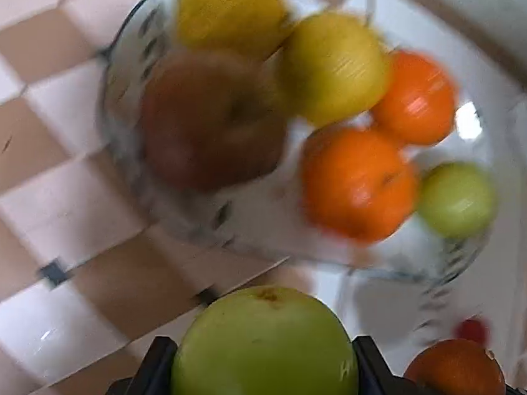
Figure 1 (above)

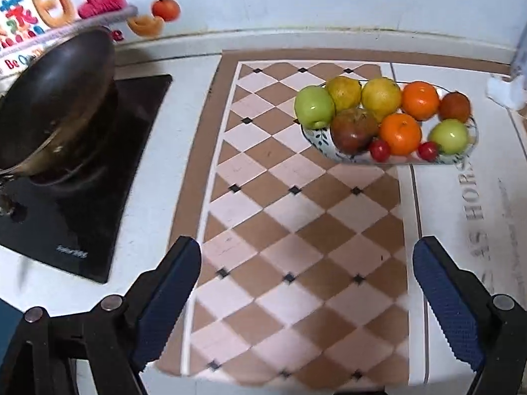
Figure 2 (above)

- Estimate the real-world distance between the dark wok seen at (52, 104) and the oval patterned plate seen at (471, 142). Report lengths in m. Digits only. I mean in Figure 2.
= 0.73
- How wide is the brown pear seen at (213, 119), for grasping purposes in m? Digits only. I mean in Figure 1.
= 0.06
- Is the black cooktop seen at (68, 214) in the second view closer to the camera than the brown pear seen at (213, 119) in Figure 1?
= no
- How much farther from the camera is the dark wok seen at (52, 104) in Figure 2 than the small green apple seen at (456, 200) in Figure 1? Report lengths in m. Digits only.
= 0.22
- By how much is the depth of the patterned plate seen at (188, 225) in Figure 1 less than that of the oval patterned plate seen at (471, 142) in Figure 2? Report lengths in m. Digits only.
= 0.24
